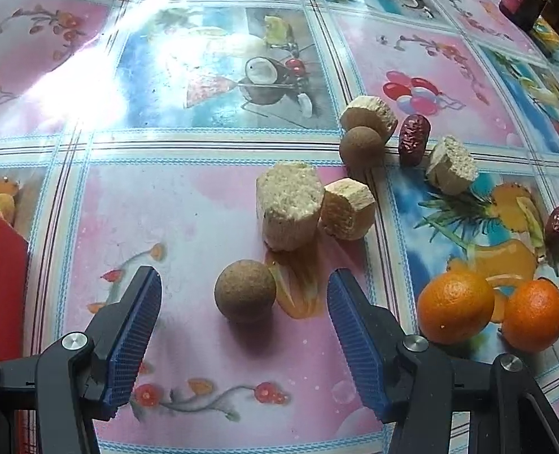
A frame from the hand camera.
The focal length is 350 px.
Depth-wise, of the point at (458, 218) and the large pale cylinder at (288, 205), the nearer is the large pale cylinder at (288, 205).
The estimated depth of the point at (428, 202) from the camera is 6.7 inches.
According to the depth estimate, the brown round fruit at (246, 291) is 4.7 inches from the camera.
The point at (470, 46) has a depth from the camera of 10.1 inches.
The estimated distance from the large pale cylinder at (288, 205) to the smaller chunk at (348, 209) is 1.0 inches.
